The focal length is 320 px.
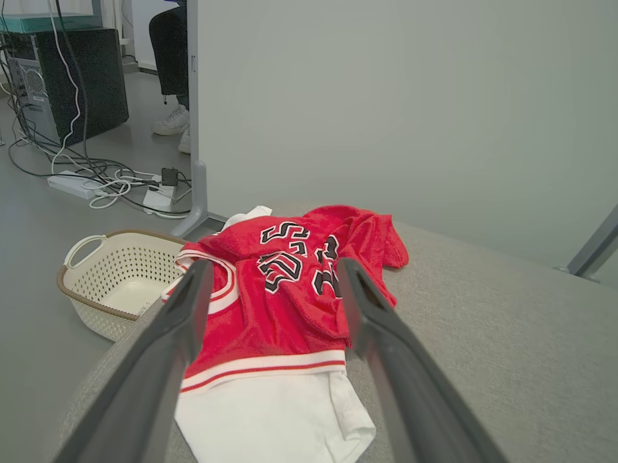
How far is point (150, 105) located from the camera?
2.147 meters

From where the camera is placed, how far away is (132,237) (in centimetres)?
73.2

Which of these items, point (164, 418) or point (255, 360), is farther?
point (255, 360)

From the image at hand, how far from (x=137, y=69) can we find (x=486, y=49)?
3.509m

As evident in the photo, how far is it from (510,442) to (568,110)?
0.625m

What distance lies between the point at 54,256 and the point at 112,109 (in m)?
1.174

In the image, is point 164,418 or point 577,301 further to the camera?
point 577,301

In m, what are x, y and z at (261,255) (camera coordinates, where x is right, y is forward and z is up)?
(-0.053, 0.345, -0.027)

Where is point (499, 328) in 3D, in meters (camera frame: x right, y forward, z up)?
(0.200, 0.340, -0.103)

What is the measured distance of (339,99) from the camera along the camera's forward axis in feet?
2.339

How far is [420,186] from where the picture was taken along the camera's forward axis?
75.4 centimetres

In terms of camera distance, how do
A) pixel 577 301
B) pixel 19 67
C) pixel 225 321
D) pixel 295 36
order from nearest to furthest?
pixel 225 321
pixel 577 301
pixel 295 36
pixel 19 67

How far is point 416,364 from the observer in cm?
6.7

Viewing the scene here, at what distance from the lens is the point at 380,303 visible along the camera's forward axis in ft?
0.278

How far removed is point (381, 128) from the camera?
0.718m

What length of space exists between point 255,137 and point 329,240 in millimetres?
518

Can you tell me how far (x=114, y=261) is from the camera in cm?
71.0

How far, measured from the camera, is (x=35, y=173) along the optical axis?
1143 millimetres

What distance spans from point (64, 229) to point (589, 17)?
1.320 meters

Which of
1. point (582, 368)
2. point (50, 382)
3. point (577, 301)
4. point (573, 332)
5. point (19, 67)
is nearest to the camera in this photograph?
point (582, 368)

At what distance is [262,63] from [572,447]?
78.7cm

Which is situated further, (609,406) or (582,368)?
(582,368)

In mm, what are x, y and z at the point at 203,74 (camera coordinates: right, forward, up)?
(-257, 766, 385)
